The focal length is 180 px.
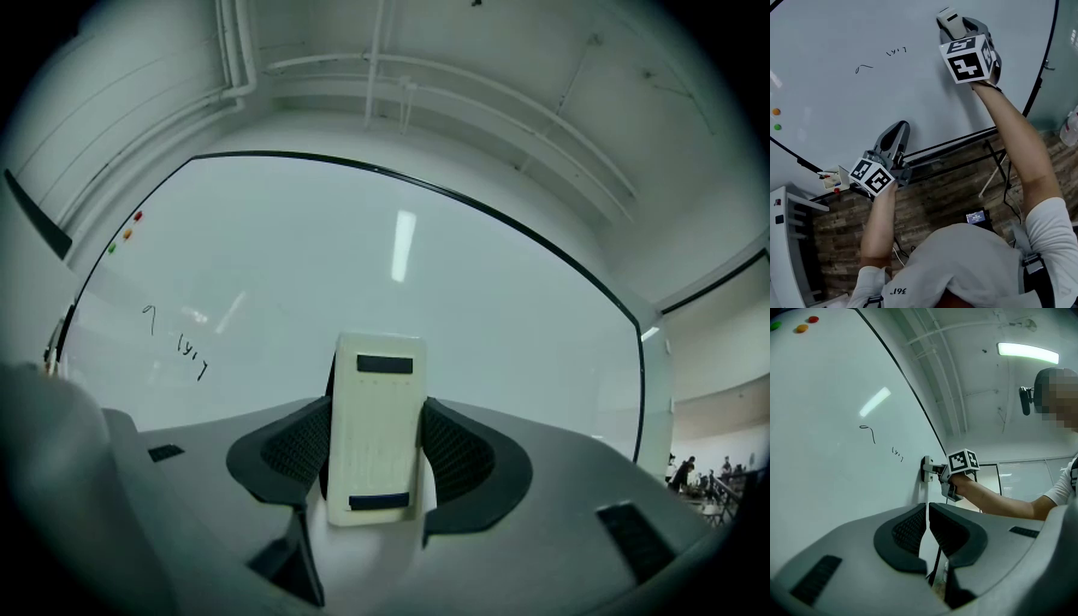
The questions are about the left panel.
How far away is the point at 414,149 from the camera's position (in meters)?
1.03

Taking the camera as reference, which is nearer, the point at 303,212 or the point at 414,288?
the point at 414,288

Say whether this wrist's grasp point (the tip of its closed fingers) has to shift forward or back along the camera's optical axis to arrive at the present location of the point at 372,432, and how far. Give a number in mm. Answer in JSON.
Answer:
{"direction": "back", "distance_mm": 21}

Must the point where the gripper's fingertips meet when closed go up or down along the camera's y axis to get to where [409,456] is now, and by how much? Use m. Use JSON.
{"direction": "down", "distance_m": 0.028}

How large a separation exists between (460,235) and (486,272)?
5.1cm

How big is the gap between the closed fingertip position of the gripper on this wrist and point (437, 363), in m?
0.05

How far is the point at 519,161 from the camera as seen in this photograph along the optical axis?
46.45 inches

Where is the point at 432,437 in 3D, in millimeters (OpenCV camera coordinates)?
(25, 65, 78)

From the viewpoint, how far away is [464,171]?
1021 millimetres

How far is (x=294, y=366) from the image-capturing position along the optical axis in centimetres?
12.1

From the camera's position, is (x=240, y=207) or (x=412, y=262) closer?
(x=412, y=262)

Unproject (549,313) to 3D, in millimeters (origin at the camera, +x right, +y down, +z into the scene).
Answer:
(175, 6, 153)

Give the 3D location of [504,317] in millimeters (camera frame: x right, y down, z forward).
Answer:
(110, 10, 147)

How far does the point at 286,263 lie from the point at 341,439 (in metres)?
0.15

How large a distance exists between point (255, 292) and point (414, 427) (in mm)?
161

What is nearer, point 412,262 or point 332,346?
point 332,346

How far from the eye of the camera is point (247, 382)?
11.2 centimetres

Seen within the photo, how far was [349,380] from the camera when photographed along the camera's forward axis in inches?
3.62

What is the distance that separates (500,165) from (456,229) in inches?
71.71

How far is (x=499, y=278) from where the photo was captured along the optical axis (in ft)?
0.54

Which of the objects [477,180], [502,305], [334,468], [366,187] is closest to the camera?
[334,468]

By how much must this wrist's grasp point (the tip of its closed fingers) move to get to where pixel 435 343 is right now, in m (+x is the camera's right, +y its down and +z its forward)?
(0.048, -0.026, 0.028)

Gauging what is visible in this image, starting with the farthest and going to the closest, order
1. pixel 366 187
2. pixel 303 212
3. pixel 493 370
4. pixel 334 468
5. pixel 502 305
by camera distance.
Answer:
1. pixel 366 187
2. pixel 303 212
3. pixel 502 305
4. pixel 493 370
5. pixel 334 468

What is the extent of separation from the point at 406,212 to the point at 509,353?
6.96 inches

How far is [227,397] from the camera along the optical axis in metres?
0.11

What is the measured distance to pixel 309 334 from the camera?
0.13 metres

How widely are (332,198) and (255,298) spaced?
0.14m
